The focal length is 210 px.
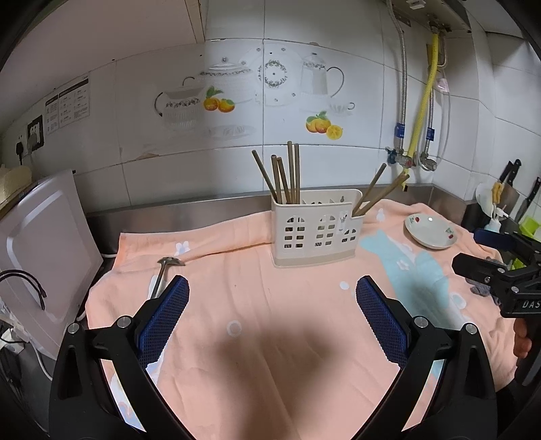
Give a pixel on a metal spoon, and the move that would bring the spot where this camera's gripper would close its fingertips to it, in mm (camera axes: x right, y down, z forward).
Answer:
(162, 276), offset (-218, 79, 231)

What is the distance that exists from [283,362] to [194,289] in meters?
0.211

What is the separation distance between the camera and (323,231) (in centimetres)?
39.3

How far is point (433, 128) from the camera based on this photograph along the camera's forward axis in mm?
511

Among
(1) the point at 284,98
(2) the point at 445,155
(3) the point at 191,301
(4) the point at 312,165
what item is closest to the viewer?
(3) the point at 191,301

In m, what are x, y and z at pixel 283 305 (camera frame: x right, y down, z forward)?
(0.019, 0.148, 0.334)

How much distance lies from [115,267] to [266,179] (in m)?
0.375

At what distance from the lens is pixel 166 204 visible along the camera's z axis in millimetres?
422

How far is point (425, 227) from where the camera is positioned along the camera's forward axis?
1.752ft

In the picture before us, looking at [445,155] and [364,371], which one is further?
[445,155]

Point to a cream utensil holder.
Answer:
(315, 228)

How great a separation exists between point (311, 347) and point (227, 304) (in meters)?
0.157

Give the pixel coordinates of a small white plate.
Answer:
(430, 230)

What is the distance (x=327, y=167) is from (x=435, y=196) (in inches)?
19.05

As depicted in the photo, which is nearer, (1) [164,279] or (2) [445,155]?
(1) [164,279]

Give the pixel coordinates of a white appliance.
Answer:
(40, 257)

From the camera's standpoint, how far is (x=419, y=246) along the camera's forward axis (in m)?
0.471

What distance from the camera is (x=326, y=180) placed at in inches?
20.38

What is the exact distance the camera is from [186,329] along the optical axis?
0.915 feet

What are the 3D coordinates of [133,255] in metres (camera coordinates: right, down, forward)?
(-0.332, 0.088, 0.410)

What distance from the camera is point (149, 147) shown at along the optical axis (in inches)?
14.79
